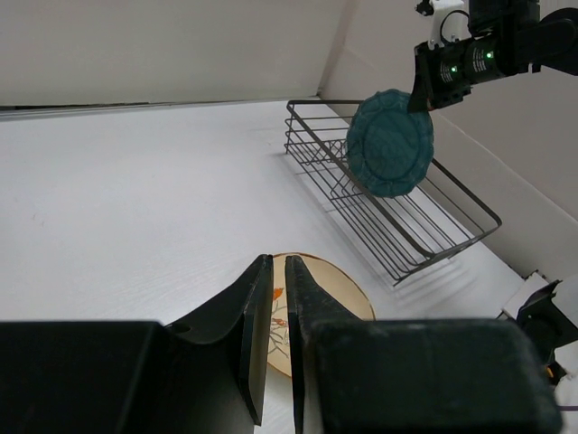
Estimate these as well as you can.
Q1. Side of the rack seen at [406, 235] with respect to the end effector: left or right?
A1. Right.

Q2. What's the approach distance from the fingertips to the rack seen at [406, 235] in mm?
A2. 233 millimetres.

